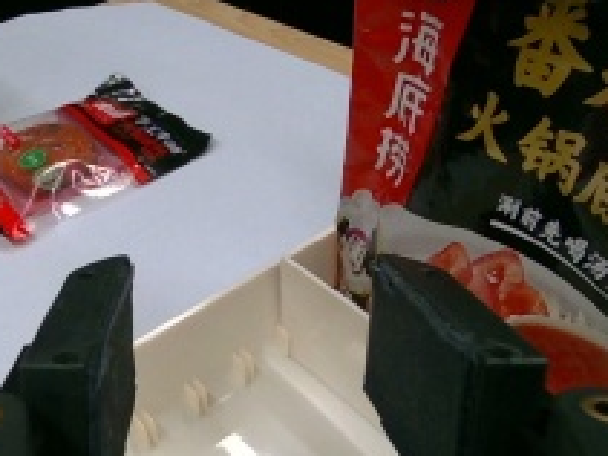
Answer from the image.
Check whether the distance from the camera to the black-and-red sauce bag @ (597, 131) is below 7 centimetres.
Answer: No
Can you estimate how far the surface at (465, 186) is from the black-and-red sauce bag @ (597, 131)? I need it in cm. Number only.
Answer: 4.4
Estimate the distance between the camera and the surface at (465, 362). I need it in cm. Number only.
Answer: 7.7
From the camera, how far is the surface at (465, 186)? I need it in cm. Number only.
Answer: 20.2
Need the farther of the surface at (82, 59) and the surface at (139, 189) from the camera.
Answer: surface at (82, 59)
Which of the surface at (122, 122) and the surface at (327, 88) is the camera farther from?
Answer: surface at (327, 88)
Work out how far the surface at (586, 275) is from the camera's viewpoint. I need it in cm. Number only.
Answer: 17.6
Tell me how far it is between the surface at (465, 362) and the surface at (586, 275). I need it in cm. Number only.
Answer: 11.3
